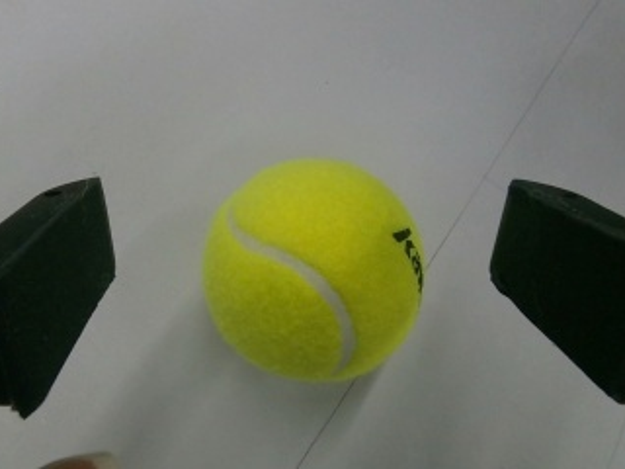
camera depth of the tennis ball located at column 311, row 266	98mm
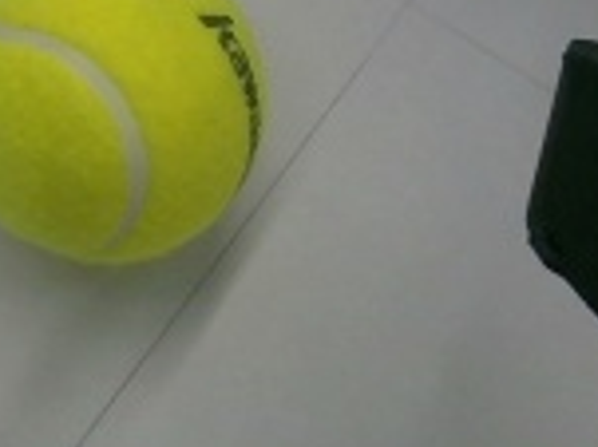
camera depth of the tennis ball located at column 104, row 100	141mm
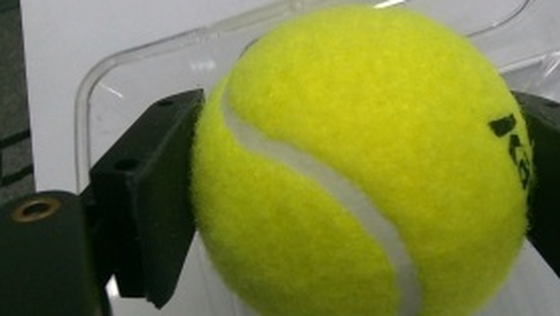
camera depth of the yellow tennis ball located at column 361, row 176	71mm
